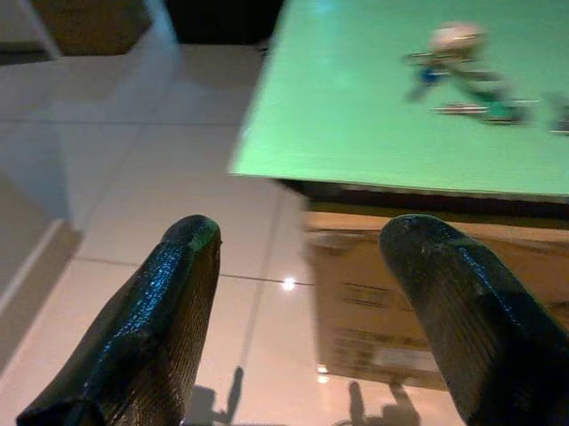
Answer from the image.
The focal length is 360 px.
What's the depth to point (503, 103) (centimeters)? Number only.

26.4

i need the depth for point (497, 169)
Report lengths in centimeters. Number only.

22.9

In terms of distance from the camera, does point (343, 153) exceed point (455, 42)? (Y/N)

N

How far does point (428, 110) lie from the point of view of this shot (centimeters)? Number only.

27.0

Let me check the distance from point (343, 153) to point (428, 110). Report lengths in centimeters. Number only.

7.6

